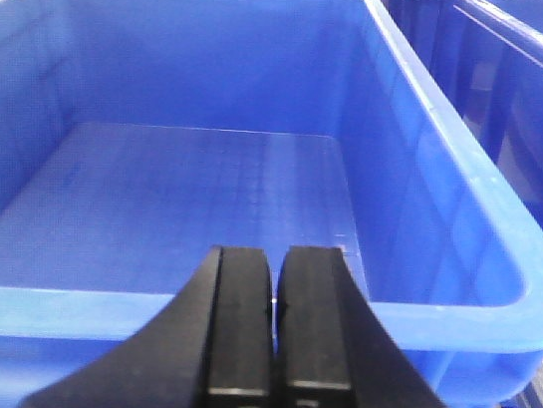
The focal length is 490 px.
> Report the depth value at the surface at 51,172.
17.8 inches
> Find the distance between the empty blue crate seen at 468,214 and the camera.
8.0 inches
> What's the distance to the surface at 398,41 from the camera position?
13.7 inches
